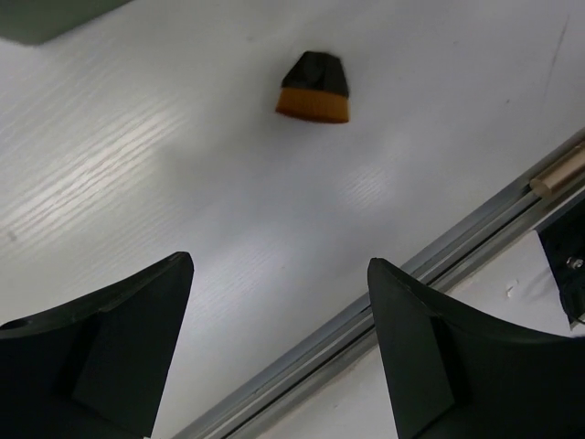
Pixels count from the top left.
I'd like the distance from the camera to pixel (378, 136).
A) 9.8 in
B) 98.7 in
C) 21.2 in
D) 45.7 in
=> A
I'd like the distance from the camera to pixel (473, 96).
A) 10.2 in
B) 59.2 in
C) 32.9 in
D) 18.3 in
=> A
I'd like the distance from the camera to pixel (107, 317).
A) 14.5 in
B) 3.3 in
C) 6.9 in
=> B
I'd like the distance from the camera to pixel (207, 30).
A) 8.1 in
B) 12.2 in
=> A
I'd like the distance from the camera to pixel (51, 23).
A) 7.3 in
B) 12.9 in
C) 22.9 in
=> A
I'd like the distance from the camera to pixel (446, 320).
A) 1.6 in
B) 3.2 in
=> B
